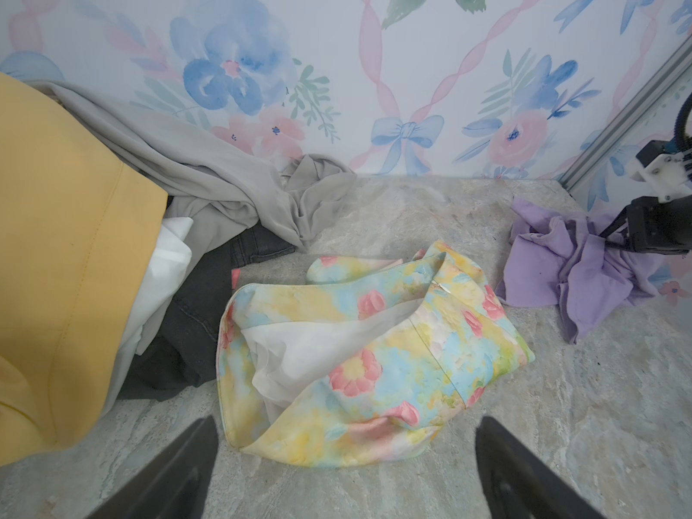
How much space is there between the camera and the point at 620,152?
0.669 m

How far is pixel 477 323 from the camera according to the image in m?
0.326

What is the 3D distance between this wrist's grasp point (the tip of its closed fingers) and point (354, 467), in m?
0.232

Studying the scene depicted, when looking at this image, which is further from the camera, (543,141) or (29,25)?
(543,141)

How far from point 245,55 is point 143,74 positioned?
0.130 m

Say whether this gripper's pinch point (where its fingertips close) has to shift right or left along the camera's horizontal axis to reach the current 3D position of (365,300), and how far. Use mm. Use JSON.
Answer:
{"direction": "right", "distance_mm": 23}

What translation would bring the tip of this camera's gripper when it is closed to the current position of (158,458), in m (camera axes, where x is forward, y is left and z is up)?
(-0.021, 0.046, 0.006)

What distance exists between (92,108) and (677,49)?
949 millimetres

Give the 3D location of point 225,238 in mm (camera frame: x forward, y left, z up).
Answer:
(322, 134, 21)

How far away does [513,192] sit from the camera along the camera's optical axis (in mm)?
645

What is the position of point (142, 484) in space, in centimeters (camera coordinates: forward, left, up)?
(6.4, 4.5, -4.7)

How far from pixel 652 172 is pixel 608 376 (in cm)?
27.9

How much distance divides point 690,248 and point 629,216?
0.074m

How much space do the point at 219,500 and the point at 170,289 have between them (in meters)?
0.173

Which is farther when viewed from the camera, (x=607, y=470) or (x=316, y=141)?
(x=316, y=141)

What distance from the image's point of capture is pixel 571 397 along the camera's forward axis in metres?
0.382

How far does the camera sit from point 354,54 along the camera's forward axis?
0.426m

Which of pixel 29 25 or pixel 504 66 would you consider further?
pixel 504 66

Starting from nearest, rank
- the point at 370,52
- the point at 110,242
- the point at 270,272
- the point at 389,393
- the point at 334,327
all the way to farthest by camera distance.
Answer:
the point at 110,242 → the point at 389,393 → the point at 334,327 → the point at 270,272 → the point at 370,52

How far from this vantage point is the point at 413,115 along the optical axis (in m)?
0.526

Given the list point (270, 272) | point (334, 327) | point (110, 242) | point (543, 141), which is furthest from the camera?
point (543, 141)

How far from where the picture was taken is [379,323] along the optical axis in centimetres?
31.3

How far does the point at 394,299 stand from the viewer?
339 millimetres

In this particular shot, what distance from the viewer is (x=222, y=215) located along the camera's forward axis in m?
0.317

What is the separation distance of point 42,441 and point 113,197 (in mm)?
157

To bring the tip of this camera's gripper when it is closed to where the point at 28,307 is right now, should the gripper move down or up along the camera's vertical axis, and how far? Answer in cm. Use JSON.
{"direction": "up", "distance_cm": 2.2}

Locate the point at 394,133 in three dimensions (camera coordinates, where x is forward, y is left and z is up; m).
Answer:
(0.541, -0.089, 0.216)
